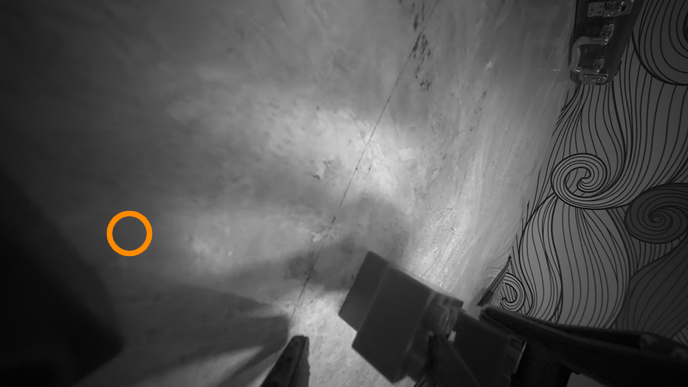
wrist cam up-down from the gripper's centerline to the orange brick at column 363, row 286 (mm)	1 up
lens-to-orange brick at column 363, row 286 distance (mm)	118
